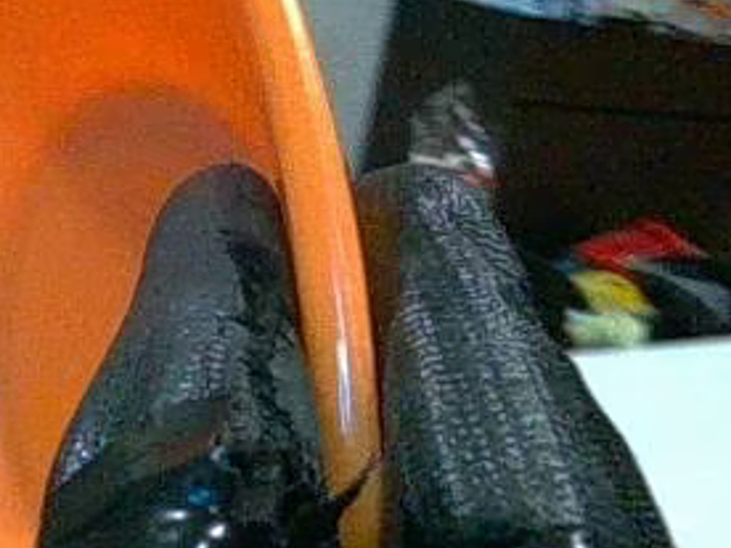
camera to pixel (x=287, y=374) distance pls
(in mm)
68 mm
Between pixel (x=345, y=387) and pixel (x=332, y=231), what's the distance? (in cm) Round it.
1 cm
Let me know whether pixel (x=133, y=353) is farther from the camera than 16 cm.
no
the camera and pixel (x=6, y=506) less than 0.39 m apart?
yes
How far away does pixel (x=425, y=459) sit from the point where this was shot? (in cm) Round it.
6 cm
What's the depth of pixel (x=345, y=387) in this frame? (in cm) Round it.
7 cm
